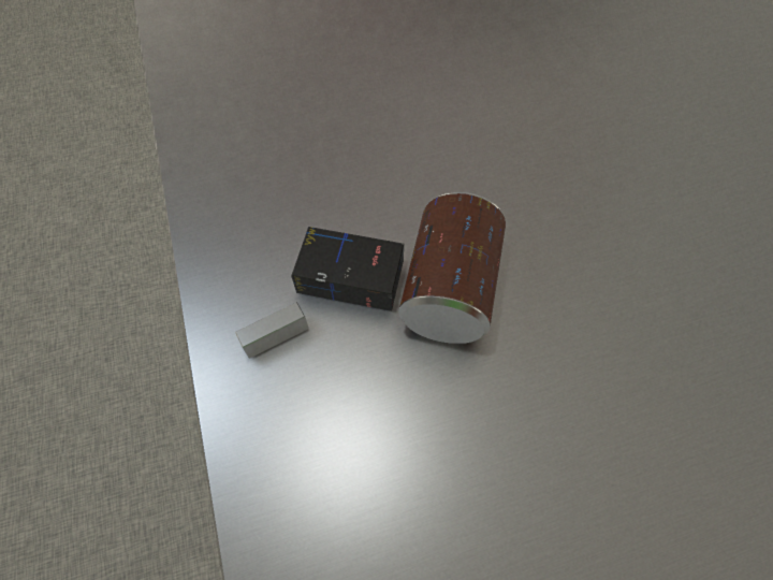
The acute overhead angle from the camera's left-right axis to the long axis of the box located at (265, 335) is 30 deg.
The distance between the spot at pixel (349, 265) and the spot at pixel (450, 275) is 97 millimetres.
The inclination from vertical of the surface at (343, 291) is 0 deg.
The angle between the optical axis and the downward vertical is 29 deg.
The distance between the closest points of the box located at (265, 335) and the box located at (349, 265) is 20 millimetres.
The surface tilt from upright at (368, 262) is 90 deg.
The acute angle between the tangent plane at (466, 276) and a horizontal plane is 16 deg.
